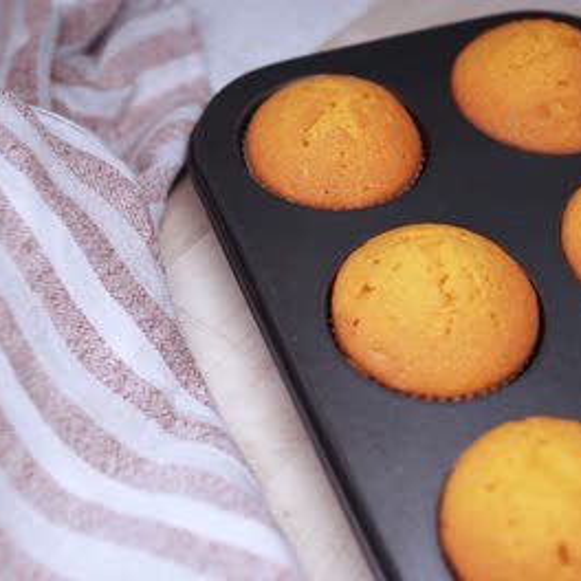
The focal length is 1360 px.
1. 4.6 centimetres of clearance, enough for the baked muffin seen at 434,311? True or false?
False.
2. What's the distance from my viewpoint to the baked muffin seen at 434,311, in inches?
17.6 inches.
